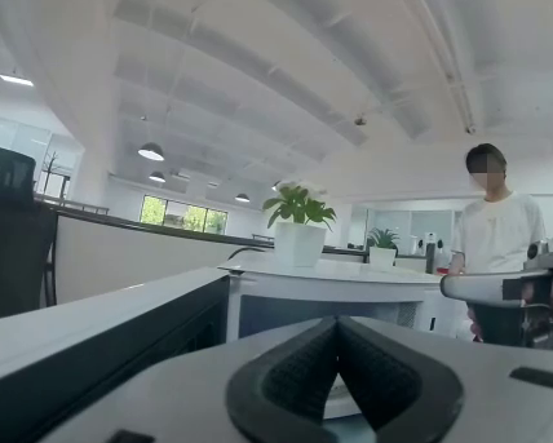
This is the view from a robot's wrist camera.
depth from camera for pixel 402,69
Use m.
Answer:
Roughly 1.832 m.
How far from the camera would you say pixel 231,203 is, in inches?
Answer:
Roughly 237.4 in.
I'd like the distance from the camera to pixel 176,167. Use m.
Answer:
Roughly 5.362 m.
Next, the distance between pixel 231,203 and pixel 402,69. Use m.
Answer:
Roughly 5.345 m.
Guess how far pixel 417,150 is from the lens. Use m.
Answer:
Roughly 3.010 m.
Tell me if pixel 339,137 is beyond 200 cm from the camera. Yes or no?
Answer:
Yes.
